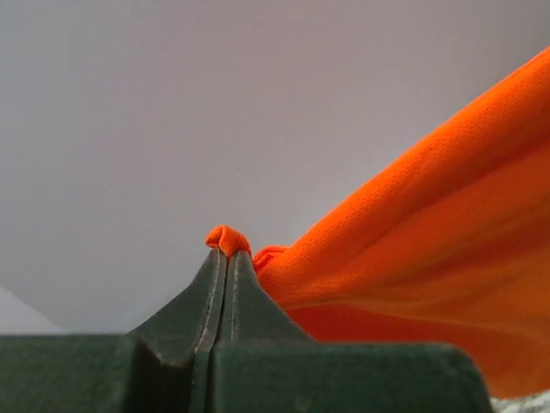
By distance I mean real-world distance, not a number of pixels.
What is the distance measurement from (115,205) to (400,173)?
647 millimetres

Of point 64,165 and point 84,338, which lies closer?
point 84,338

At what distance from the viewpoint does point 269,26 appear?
69.1cm

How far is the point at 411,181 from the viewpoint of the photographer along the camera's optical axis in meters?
0.145

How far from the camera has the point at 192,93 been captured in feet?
2.262

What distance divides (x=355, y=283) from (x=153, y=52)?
1.930 ft

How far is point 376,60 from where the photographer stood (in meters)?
0.778

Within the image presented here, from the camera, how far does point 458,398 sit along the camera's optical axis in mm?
31

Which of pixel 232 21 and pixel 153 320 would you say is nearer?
pixel 153 320

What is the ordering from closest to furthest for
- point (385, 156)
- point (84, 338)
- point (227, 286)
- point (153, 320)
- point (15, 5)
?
point (84, 338) < point (153, 320) < point (227, 286) < point (15, 5) < point (385, 156)

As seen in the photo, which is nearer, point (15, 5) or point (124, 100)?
point (15, 5)

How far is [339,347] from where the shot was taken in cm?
3.3

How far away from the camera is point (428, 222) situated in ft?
0.516

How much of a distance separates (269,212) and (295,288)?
672 mm

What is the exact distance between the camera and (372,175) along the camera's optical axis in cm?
87.3

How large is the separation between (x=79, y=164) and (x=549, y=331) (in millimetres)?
636

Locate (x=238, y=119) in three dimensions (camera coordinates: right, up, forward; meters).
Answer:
(-0.062, 0.145, 0.733)

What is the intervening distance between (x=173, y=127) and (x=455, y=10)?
0.540 meters

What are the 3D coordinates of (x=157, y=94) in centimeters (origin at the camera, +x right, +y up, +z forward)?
(-18.2, 17.3, 67.1)

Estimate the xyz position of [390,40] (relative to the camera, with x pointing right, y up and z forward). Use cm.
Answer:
(19.9, 28.8, 77.3)

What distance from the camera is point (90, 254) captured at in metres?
0.733

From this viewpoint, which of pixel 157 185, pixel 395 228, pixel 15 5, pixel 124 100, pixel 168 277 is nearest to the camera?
pixel 395 228

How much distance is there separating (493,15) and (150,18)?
62.1 cm
